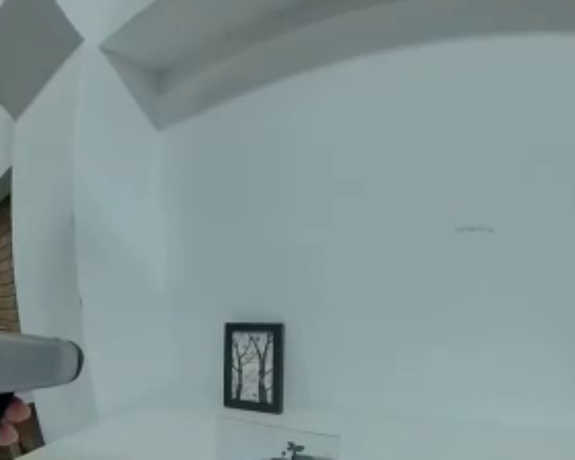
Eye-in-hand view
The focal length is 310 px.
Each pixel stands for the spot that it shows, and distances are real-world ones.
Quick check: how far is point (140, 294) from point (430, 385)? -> 54.2 centimeters.
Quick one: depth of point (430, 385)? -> 38.4 centimeters.
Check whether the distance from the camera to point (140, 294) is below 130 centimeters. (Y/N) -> Y.
